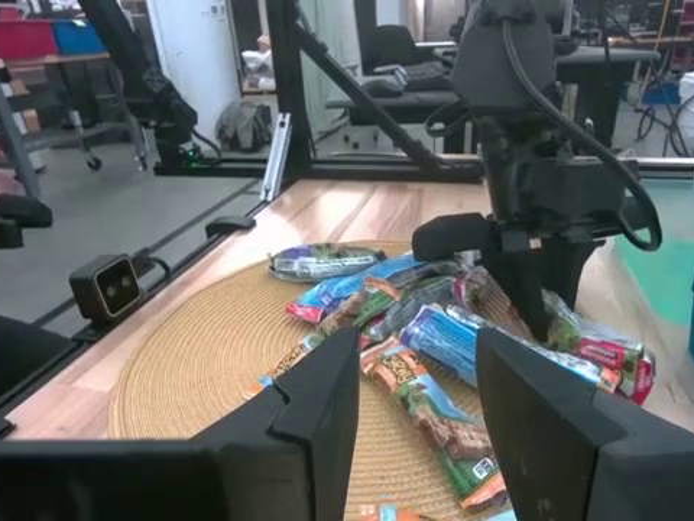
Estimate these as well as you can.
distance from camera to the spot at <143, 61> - 74.8 centimeters
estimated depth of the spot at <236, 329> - 40.1 centimeters
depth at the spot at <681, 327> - 36.0 centimeters
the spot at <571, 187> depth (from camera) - 30.1 centimeters
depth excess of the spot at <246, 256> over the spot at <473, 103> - 24.8 centimeters
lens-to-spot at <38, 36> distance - 339.8 centimeters
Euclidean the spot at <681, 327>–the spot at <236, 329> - 36.5 centimeters
